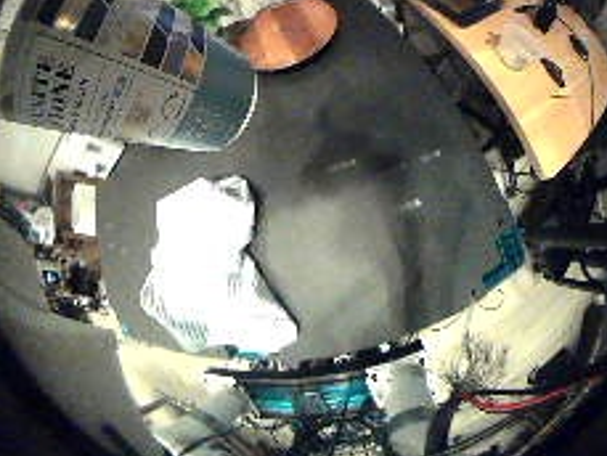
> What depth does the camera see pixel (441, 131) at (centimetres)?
27.5
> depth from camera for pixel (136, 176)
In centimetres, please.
47.5
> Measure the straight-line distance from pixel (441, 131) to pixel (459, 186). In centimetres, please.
10.5
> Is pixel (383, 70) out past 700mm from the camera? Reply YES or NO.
NO.
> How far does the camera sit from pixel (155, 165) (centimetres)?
45.1
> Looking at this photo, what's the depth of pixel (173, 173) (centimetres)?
43.1
